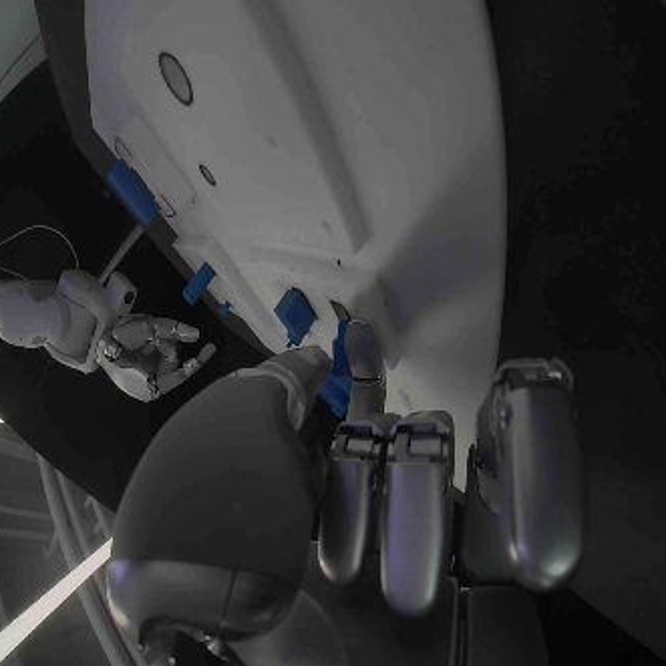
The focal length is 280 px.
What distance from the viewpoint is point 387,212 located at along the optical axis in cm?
8.1

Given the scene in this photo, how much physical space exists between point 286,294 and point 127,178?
0.666 feet

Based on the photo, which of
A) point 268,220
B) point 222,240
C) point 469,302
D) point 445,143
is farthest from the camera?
point 222,240

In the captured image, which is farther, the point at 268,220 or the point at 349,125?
the point at 268,220

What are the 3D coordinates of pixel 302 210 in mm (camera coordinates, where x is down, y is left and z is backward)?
(-36, 10, -95)

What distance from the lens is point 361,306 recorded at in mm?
113

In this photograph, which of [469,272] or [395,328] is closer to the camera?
[469,272]

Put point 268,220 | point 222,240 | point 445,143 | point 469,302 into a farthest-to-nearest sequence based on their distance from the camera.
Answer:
point 222,240 → point 268,220 → point 469,302 → point 445,143

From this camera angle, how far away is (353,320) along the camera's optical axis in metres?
0.122

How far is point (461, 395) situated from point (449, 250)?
0.066 m

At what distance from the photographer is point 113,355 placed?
29.4 centimetres

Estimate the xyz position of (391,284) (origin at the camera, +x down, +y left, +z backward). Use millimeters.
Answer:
(-15, -22, -103)

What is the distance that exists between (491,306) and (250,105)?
0.086m

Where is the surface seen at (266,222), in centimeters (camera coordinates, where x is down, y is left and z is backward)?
(-4.2, 3.0, -12.2)

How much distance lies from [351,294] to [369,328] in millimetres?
14

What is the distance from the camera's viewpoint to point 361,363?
4.88 inches

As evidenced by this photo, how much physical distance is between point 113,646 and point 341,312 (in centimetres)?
234.4

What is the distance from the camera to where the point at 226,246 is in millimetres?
204

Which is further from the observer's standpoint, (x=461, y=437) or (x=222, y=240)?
(x=222, y=240)

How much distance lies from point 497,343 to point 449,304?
0.019 meters

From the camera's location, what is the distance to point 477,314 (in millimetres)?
81

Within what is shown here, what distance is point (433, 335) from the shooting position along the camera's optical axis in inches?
4.15

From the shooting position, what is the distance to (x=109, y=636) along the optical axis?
37.01 inches
